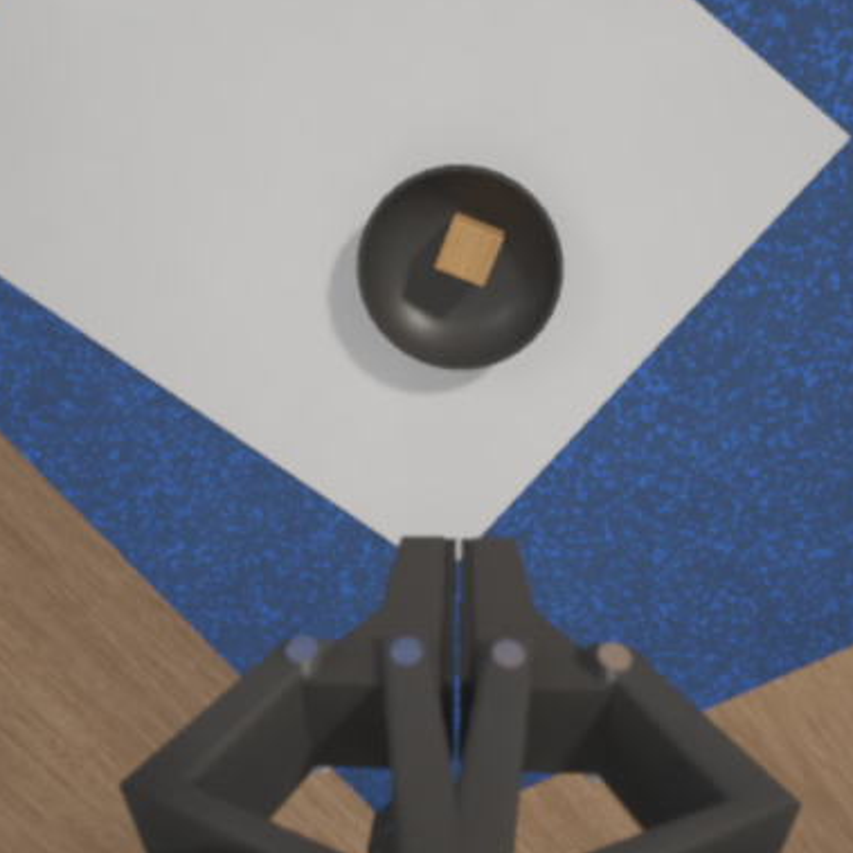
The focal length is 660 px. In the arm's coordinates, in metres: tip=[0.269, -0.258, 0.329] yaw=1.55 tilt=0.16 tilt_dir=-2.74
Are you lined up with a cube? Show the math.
Cube: pixel (469, 248)
Where the gripper would land: (491, 286)
Gap right in the picture ≈ -0.012 m
Gap up in the picture ≈ 0.025 m
Picture right, in the arm's axes = (cos(yaw), sin(yaw)) = (cos(1.55), sin(1.55)) = (0.021, 1.000)
Picture up, in the arm's axes = (-sin(yaw), cos(yaw)) = (-1.000, 0.021)
Move = gap right × picture right + gap up × picture up = -0.012 × (0.021, 1.000) + 0.025 × (-1.000, 0.021) = (-0.025, -0.011) m
New position = tip + move = (0.269, -0.258) + (-0.025, -0.011) = (0.244, -0.269) m
Length of the move = √((-0.025)² + (-0.011)²) = 0.027 m
Lined up (within 0.02 m)? 0.027 ≥ 0.02, so no
